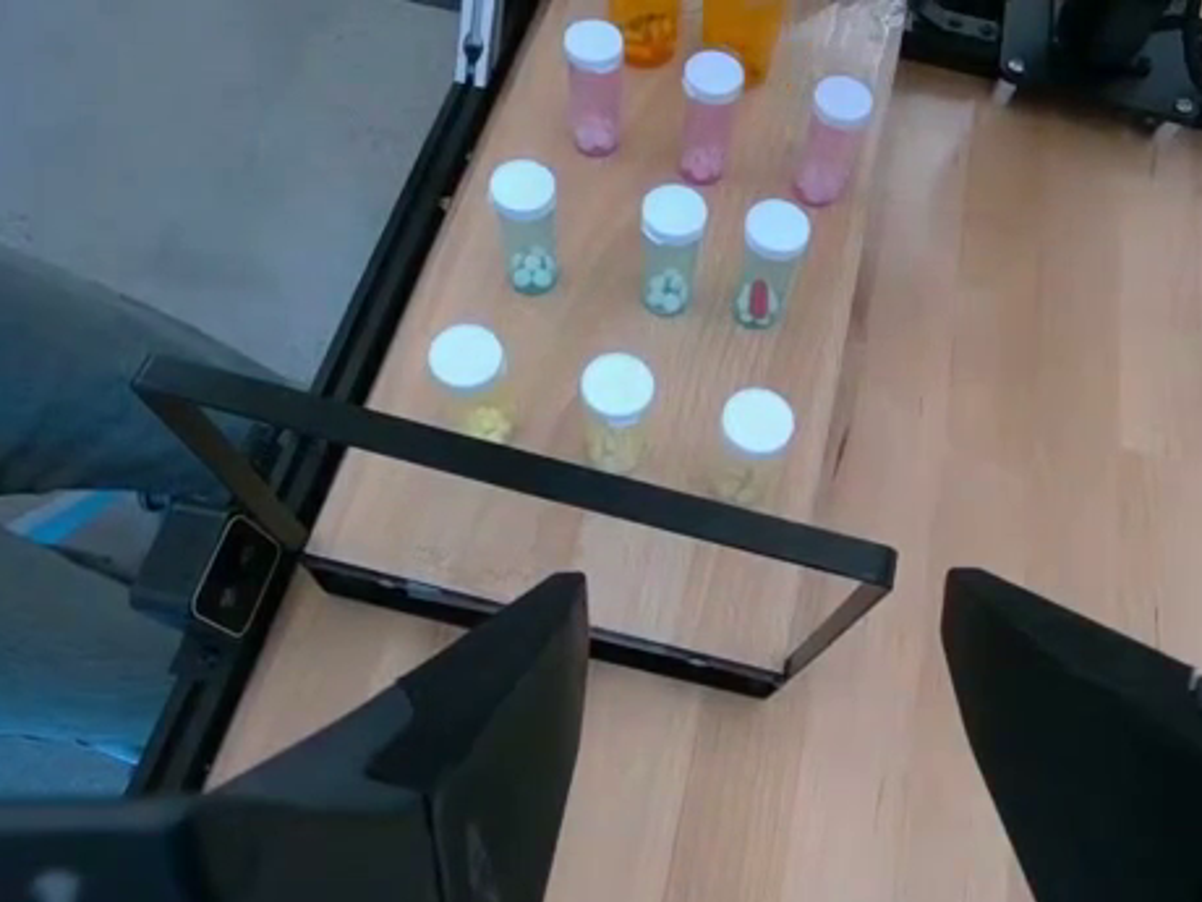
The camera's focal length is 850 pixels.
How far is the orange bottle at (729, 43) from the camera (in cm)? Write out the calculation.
Real span ≈ 3.9 cm
Edges: (704, 43), (777, 43)
Span in the image = 777 - 704 = 73 px
Depth = focal length × real span / span in the image = 850 × 3.9 / 73 = 45.4 cm
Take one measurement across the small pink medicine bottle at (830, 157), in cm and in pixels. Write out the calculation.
Real span ≈ 6.5 cm
Edges: (820, 204), (848, 76)
Span in the image = √((848 - 820)² + (204 - 76)²) = 131 px
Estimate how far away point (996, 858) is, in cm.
36.1
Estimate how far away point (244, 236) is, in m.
1.42
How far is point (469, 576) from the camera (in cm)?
34.1
